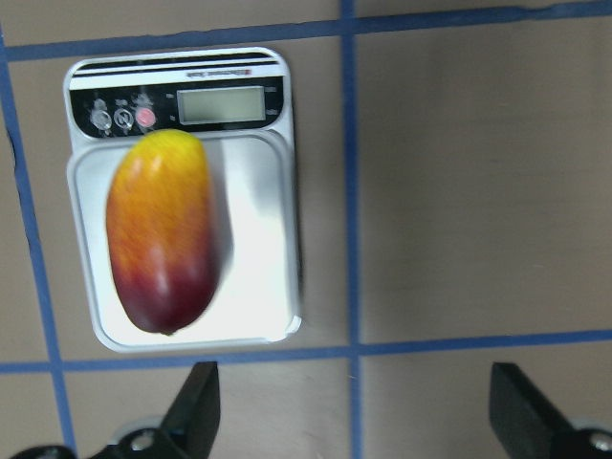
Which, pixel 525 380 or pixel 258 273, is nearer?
pixel 525 380

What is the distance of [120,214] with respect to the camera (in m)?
0.253

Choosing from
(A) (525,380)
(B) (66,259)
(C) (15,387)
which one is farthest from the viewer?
(C) (15,387)

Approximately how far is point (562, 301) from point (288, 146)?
0.240m

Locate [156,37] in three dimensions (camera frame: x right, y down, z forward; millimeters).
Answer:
(-102, -123, 289)

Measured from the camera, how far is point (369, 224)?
1.061 ft

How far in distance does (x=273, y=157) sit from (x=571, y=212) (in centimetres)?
21.9

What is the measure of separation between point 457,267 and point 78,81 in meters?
0.289

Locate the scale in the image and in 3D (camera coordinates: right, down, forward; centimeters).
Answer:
[253,249], at (-4.2, 1.5, 31.2)

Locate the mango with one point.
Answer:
[161, 244]

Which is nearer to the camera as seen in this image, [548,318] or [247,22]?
[247,22]

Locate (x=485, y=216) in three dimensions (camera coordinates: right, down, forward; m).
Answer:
(0.124, -0.008, 0.324)

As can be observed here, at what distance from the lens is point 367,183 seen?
316 mm

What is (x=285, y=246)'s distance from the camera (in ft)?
1.025

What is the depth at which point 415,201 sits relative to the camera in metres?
0.320

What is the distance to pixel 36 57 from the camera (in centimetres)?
29.0

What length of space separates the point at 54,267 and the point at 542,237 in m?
0.358

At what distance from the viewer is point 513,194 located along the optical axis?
321mm

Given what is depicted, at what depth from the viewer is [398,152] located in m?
0.311
